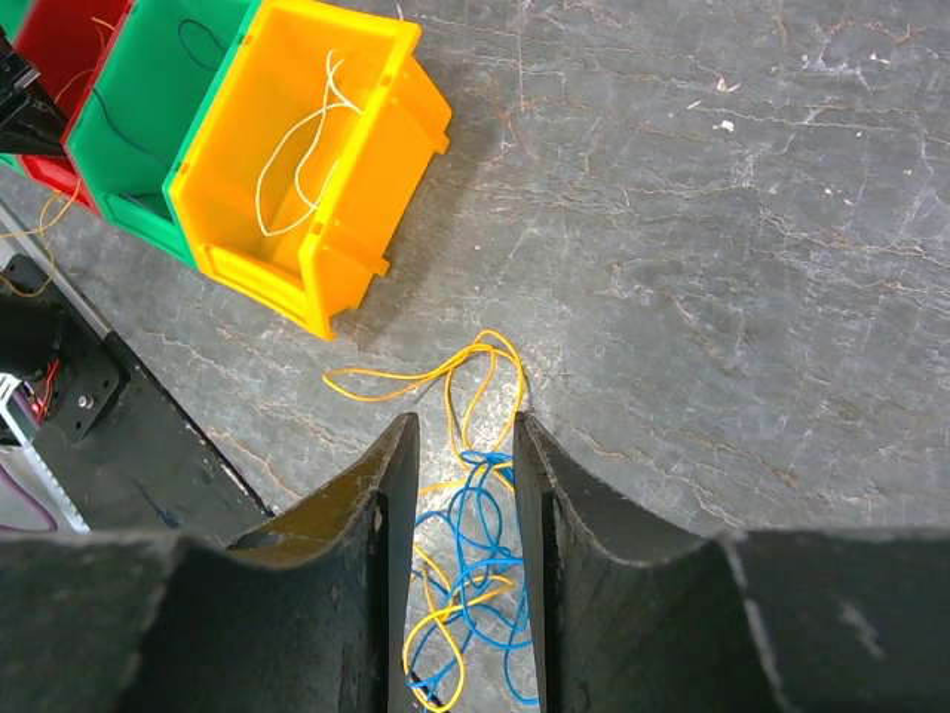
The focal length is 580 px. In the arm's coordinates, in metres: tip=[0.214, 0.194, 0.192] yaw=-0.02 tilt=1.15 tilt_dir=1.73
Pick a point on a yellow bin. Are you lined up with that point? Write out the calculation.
Yellow bin: pixel (312, 271)
Spot straight below the gripper: (589, 461)
Gap right in the picture ≈ -0.128 m
Gap up in the picture ≈ 0.100 m
Picture right, in the arm's axes = (cos(yaw), sin(yaw)) = (cos(-0.02), sin(-0.02)) = (1.000, -0.020)
Picture up, in the arm's axes = (-sin(yaw), cos(yaw)) = (0.020, 1.000)
Move = gap right × picture right + gap up × picture up = -0.128 × (1.000, -0.020) + 0.100 × (0.020, 1.000) = (-0.126, 0.103) m
Goal = tip + move = (0.214, 0.194) + (-0.126, 0.103) = (0.088, 0.297) m
Length of the move = √((-0.126)² + 0.103²) = 0.163 m
Lined up (within 0.02 m)? 0.163 ≥ 0.02, so no
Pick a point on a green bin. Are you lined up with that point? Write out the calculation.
Green bin: pixel (166, 58)
Spot straight below the gripper: (589, 461)
Gap right in the picture ≈ -0.286 m
Gap up in the picture ≈ 0.299 m
Picture right, in the arm's axes = (cos(yaw), sin(yaw)) = (cos(-0.02), sin(-0.02)) = (1.000, -0.020)
Picture up, in the arm's axes = (-sin(yaw), cos(yaw)) = (0.020, 1.000)
Move = gap right × picture right + gap up × picture up = -0.286 × (1.000, -0.020) + 0.299 × (0.020, 1.000) = (-0.280, 0.305) m
Goal = tip + move = (0.214, 0.194) + (-0.280, 0.305) = (-0.066, 0.499) m
Length of the move = √((-0.280)² + 0.305²) = 0.414 m
Lined up (within 0.02 m)? 0.414 ≥ 0.02, so no
